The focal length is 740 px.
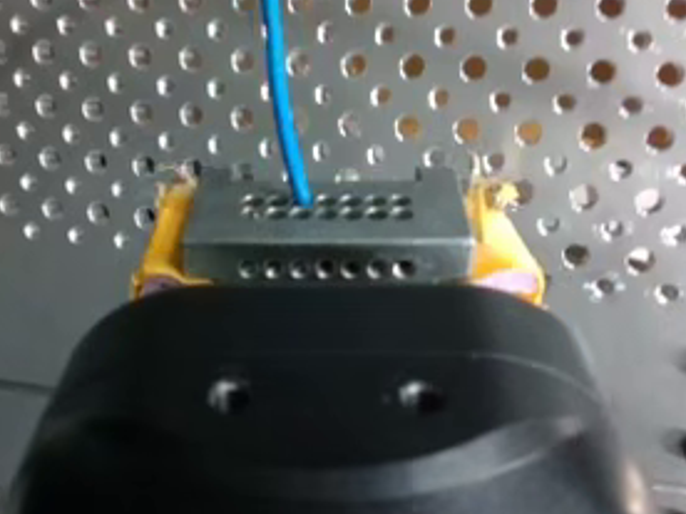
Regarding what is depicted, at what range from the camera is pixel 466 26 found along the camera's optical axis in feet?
0.82

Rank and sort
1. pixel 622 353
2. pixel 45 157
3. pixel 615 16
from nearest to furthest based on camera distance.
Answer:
pixel 615 16
pixel 622 353
pixel 45 157

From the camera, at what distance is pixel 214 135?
0.27 meters

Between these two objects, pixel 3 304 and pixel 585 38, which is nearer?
pixel 585 38

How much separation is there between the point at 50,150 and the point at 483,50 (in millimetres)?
168

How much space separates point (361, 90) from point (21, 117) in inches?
5.35

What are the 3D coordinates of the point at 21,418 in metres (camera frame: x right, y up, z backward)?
(-0.142, -0.071, -0.321)

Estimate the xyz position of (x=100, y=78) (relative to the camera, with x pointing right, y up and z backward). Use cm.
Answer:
(-9.1, 6.7, -27.8)

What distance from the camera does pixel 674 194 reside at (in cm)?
24.8

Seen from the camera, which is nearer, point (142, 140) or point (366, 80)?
point (366, 80)

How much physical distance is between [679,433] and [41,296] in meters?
0.25

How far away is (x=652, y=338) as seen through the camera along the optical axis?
25.9 cm

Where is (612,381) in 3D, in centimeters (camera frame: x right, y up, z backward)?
(9.4, -4.3, -26.5)

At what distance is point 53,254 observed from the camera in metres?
0.30

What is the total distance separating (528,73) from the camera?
0.819 feet

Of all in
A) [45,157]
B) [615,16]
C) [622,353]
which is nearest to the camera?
[615,16]

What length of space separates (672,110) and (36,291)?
0.25 m

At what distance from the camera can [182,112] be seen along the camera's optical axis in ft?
0.90

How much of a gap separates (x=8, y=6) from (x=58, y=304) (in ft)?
0.39

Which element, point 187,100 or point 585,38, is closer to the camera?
point 585,38

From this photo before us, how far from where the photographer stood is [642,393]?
26.4cm

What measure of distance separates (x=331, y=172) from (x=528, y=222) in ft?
0.23

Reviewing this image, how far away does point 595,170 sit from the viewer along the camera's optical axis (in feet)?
0.82
